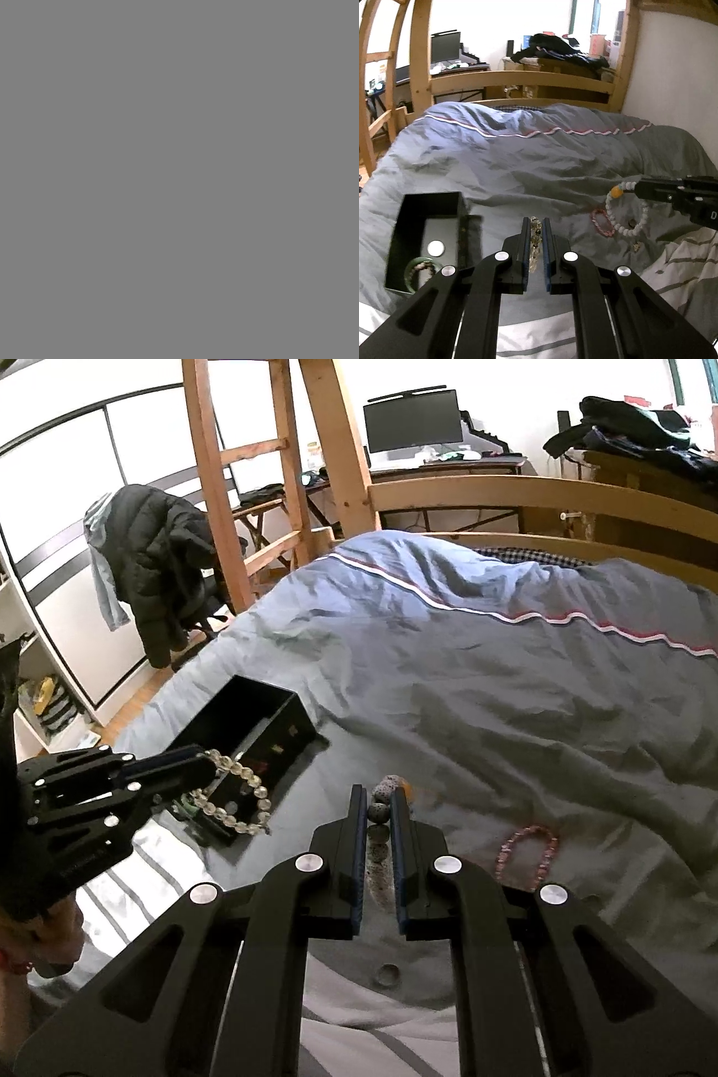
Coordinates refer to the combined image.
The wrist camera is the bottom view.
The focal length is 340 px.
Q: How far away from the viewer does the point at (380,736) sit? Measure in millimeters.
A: 355 mm
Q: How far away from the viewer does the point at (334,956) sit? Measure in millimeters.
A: 225 mm
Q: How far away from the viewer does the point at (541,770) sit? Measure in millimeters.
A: 279 mm
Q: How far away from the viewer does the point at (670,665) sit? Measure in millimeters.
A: 292 mm
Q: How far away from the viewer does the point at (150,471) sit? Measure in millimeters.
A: 1530 mm
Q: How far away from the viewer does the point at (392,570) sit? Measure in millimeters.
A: 534 mm
